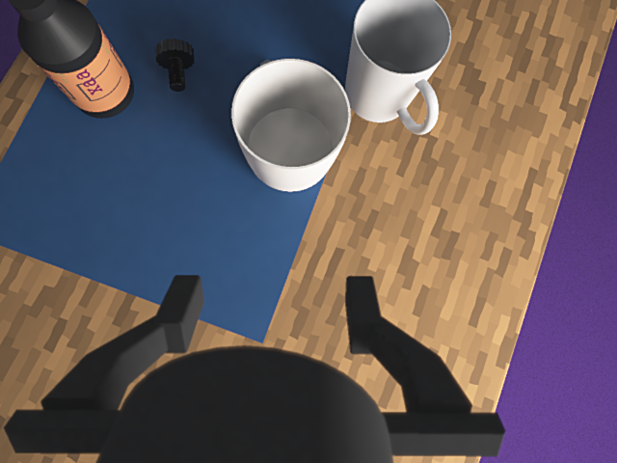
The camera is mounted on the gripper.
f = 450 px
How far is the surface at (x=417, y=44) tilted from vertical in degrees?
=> about 3°
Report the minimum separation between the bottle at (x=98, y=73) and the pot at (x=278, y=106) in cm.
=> about 12.3 cm
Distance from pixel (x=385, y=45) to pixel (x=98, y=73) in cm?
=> about 28.1 cm
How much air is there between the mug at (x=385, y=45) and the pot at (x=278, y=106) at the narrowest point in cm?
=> about 2.6 cm
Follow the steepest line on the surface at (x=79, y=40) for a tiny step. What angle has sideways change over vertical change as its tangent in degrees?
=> about 33°
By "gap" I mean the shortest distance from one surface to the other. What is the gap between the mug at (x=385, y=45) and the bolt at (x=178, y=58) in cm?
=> about 15.8 cm
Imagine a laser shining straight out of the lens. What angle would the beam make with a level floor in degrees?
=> about 78°
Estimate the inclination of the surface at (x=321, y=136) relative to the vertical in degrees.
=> about 90°
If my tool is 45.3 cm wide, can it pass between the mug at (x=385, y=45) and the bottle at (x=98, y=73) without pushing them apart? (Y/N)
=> N
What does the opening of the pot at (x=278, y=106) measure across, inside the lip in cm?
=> about 9.8 cm
